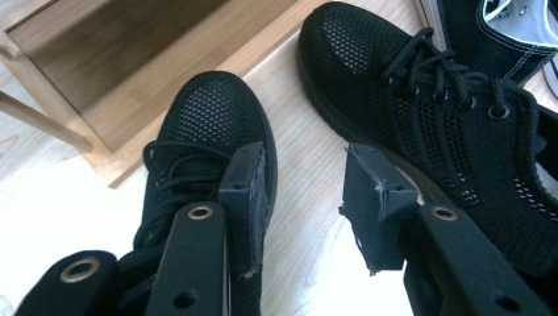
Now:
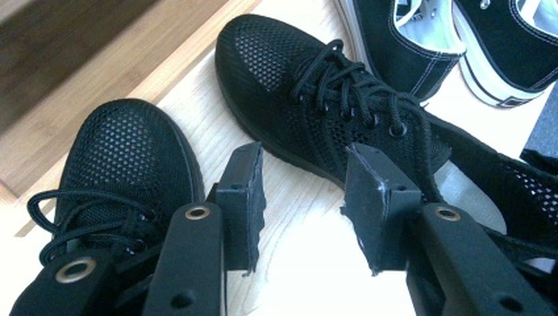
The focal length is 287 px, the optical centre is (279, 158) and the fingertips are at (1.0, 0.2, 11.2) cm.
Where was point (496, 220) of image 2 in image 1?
out of view
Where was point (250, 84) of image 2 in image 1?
[335, 66]
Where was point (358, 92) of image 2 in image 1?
[456, 75]
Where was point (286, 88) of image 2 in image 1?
[375, 70]
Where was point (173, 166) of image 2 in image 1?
[254, 136]
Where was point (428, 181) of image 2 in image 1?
[528, 163]
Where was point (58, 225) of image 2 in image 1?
[162, 173]
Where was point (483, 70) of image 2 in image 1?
out of view
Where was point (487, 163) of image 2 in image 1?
out of view
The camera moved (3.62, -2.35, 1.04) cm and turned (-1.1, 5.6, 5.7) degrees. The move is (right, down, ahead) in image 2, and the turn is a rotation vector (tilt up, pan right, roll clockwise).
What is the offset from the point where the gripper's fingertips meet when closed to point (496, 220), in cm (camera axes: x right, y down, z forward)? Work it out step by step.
Match in image 1: out of view, so can't triangulate
Depth by eye ≈ 20.5 cm
Right of the camera ≈ 15.7 cm
Down from the camera ≈ 4.5 cm
From the fingertips = (right, down, depth) - fingertips = (15.7, 4.5, 20.5) - (1.0, 0.2, 11.2) = (14.7, 4.3, 9.3) cm
Between the fingers? no
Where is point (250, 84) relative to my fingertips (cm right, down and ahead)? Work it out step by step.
Match in image 1: (335, 66)
Lens distortion: small
With the camera's turn undone = (335, 66) rotated by (1.1, -5.6, -5.7) degrees = (297, 57)
Parallax in x = 297 - 250 = 47 px
Pixels from centre = 297 - 279 = 18 px
Depth = (focal length × move right - pixels from centre × move ahead) / parallax = (287 × 3.62 - 18 × 1.04) / 47 = (1038.94 - 18.72) / 47 = 1020.22 / 47 = 21.7 cm
Right of the camera = (x - centre x) × depth / focal length = (250 - 279) × 21.7 / 287 = -2.2 cm
Down from the camera = (y - centre y) × depth / focal length = (84 - 158) × 21.7 / 287 = -5.6 cm
From the fingertips = (right, down, depth) - fingertips = (-2.2, -5.6, 21.7) - (1.0, 0.2, 11.2) = (-3.2, -5.8, 10.5) cm
Between the fingers? no
